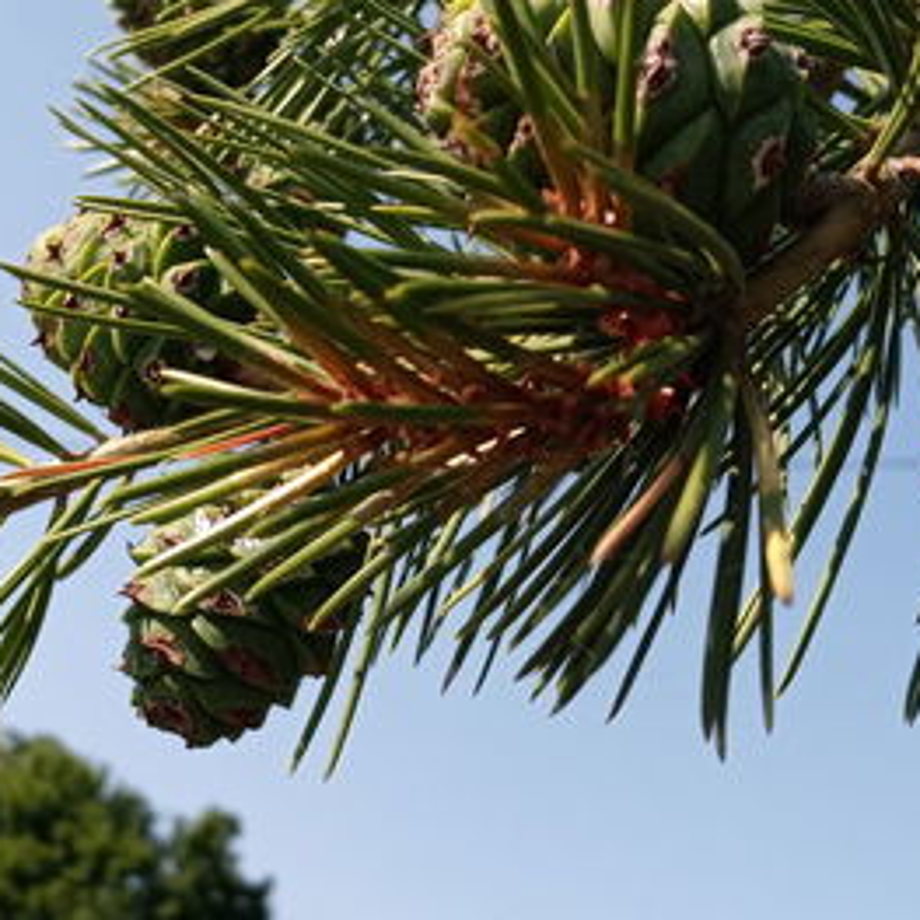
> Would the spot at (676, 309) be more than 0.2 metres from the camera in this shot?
Yes
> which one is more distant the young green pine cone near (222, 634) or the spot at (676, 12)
young green pine cone near (222, 634)
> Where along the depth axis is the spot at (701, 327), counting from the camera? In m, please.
0.450
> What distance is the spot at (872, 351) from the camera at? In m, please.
0.534
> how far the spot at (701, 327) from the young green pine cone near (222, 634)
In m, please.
0.127
